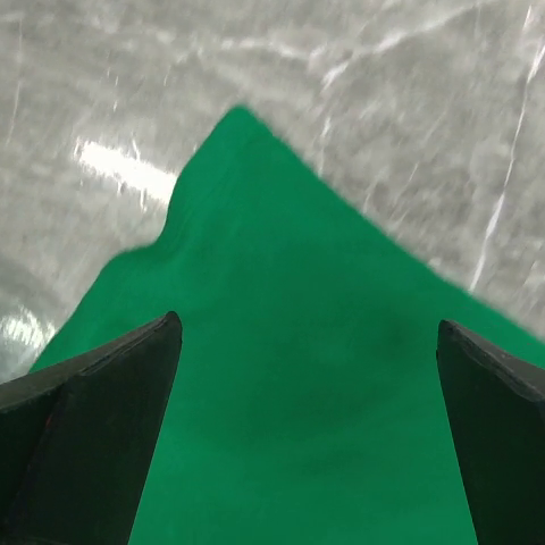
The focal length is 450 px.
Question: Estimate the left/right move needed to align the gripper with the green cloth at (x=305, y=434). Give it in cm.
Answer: left 0.7

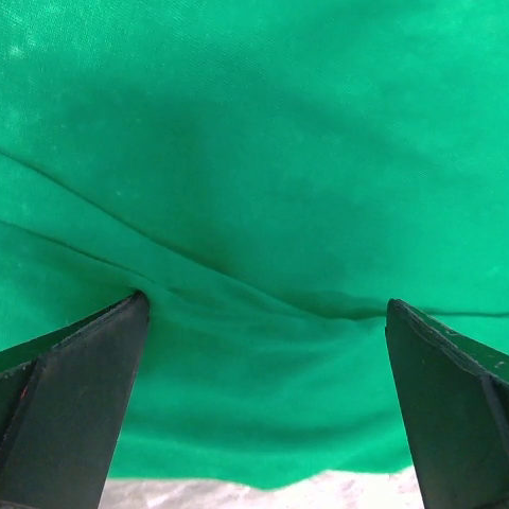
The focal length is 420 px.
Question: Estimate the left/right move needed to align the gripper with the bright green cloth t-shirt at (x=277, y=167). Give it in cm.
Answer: right 0.4

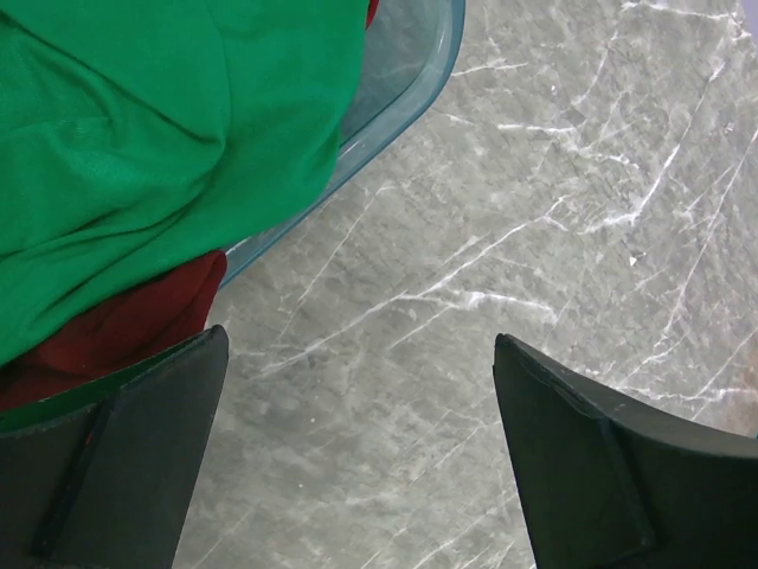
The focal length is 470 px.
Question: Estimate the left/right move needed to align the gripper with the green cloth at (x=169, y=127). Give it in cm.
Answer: left 7.2

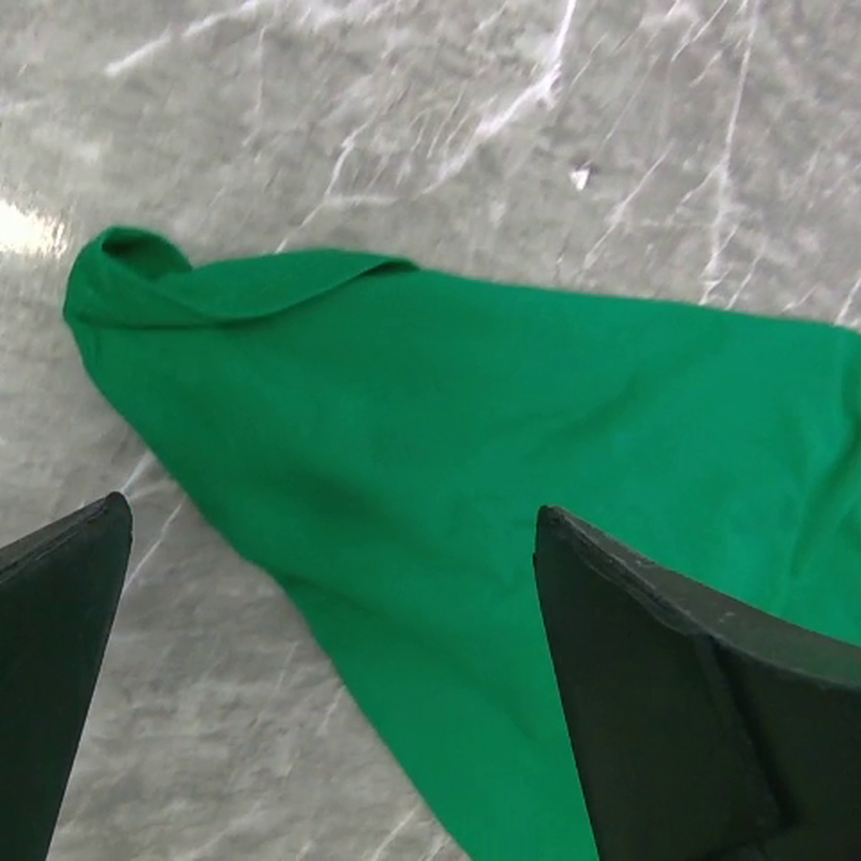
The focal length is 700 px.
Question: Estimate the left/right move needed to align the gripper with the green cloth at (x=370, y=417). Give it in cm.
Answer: right 0.9

